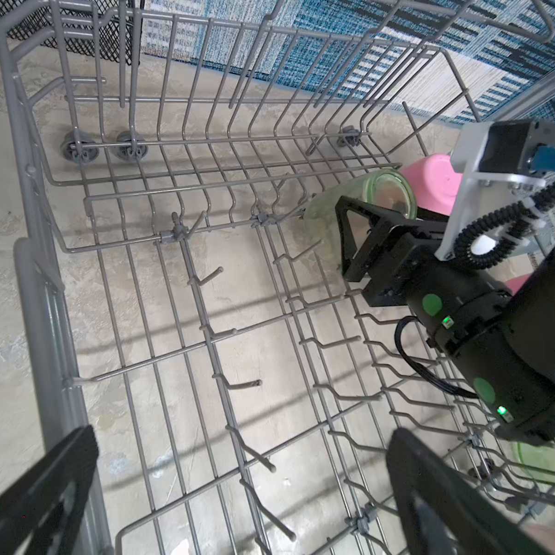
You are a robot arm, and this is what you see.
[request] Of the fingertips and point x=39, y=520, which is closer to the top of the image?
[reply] the fingertips
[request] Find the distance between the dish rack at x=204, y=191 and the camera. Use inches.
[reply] 14.7
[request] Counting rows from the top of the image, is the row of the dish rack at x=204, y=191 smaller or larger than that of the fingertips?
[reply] smaller
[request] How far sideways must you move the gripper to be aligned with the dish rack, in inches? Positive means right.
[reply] -1.5
